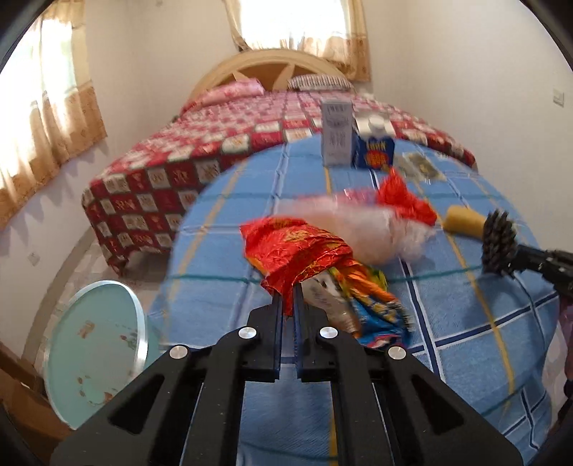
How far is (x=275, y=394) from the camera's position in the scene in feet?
0.403

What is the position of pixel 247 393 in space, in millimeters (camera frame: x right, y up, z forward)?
(-27, -111, 125)

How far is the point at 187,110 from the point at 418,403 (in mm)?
2393

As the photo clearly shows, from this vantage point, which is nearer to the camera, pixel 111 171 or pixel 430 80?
pixel 111 171

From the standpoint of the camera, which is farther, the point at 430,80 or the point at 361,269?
the point at 430,80

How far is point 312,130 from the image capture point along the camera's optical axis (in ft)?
2.038

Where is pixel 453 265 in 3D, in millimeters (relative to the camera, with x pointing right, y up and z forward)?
(188, -33, 196)

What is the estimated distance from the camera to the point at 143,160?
67.1cm

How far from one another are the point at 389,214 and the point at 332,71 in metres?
2.538

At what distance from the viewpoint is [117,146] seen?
1628 mm

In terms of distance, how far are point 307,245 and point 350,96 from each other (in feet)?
5.950

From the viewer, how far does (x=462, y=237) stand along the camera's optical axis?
22.6 cm

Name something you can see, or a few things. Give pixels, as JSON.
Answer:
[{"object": "curtained windows", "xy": [297, 21]}]

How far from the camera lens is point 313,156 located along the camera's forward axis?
0.432 m

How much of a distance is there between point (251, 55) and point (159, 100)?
4.127 feet

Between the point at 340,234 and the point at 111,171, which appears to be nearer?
the point at 340,234

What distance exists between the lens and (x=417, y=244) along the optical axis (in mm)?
184

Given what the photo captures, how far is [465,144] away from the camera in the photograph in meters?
1.268
